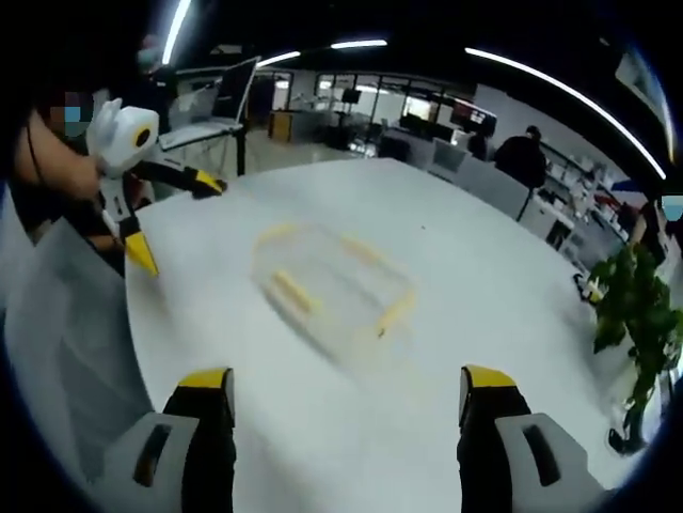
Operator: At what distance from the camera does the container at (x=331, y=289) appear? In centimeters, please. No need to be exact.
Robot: Estimated at 31 centimeters.
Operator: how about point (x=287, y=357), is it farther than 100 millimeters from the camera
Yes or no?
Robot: yes
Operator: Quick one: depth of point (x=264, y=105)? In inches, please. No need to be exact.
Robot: The depth is 157 inches.
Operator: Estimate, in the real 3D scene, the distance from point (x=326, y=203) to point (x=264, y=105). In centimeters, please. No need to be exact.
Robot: 517 centimeters or so.
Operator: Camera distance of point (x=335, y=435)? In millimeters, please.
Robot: It's 165 millimeters away.
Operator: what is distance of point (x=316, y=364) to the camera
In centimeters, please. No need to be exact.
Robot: It's about 22 centimeters away.
